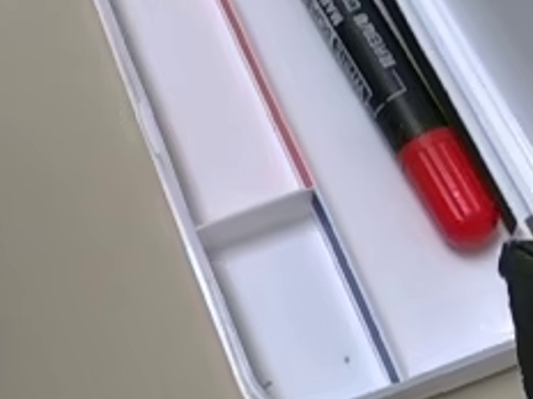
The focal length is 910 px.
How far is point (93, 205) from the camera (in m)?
0.275
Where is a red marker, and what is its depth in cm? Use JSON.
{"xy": [428, 150], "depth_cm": 25.4}
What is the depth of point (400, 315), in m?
0.247
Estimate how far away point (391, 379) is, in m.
0.241
